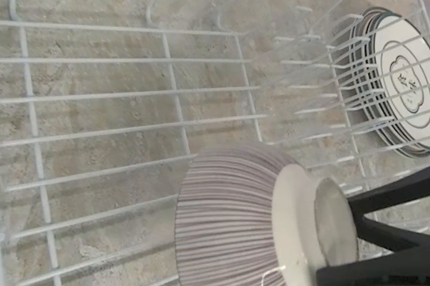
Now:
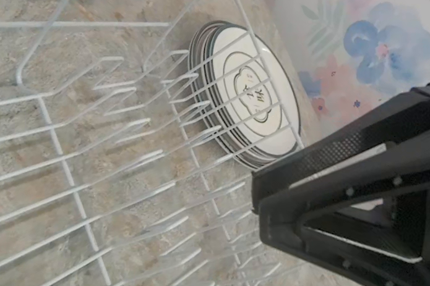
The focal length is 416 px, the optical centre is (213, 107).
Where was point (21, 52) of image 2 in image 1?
[220, 0]
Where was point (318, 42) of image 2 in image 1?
out of view
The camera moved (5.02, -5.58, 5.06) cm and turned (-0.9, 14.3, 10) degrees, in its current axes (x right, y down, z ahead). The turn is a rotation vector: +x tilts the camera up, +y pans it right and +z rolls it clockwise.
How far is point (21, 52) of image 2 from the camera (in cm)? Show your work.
Match in image 1: (220, 0)
Lens distortion: small, but non-square pixels can throw off triangulation
Depth by eye: about 36.5 cm
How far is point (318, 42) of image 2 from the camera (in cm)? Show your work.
Match in image 1: out of view, so can't triangulate
Depth by eye: about 78.0 cm
